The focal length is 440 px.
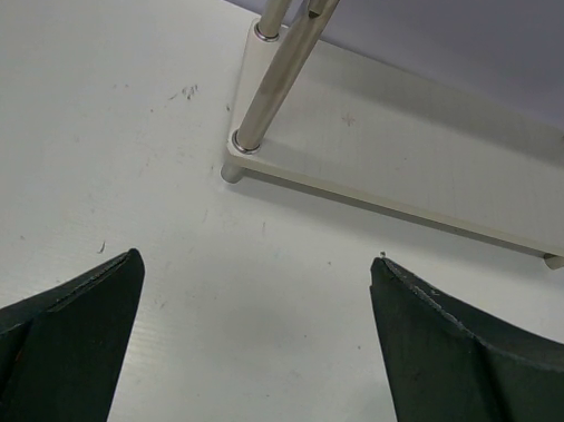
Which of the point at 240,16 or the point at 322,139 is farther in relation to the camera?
the point at 240,16

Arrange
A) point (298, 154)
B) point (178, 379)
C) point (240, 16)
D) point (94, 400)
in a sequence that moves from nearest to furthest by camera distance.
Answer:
point (94, 400) → point (178, 379) → point (298, 154) → point (240, 16)

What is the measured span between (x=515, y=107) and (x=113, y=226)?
606mm

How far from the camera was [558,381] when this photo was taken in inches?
2.08

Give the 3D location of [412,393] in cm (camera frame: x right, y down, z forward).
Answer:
(3.2, 4.5, 10.6)

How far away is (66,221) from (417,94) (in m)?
0.434

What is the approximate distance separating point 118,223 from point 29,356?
36.2 centimetres

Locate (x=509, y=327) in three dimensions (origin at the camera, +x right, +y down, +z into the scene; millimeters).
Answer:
(46, 24, 89)

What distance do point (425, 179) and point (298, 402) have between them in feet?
0.908

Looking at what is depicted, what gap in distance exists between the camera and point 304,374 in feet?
1.398

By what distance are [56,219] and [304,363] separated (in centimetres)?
27.7

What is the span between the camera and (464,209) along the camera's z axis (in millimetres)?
501

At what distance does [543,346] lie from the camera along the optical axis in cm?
7.6

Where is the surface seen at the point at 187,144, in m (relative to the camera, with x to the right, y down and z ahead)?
(-0.105, -0.075, 0.486)

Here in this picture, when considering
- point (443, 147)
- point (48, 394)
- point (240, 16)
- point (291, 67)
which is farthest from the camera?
point (240, 16)

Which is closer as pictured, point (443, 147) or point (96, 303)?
point (96, 303)

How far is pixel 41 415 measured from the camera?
0.279 ft

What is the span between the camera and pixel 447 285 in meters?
0.528

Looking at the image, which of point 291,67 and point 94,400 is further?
point 291,67

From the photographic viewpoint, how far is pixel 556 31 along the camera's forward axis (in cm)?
55.7

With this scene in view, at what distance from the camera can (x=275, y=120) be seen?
1.507 feet

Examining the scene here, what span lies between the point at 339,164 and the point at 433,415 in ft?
1.260

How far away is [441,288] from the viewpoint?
0.524 m
